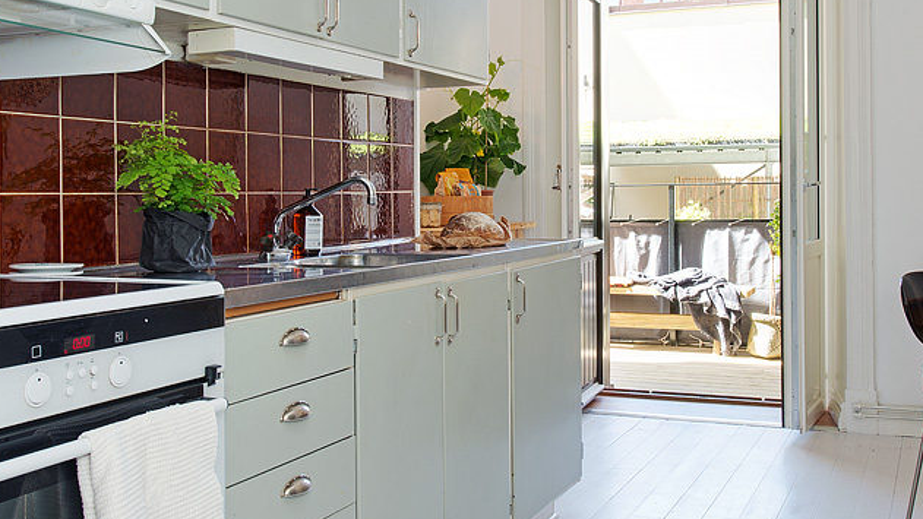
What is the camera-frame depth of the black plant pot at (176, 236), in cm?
206.1
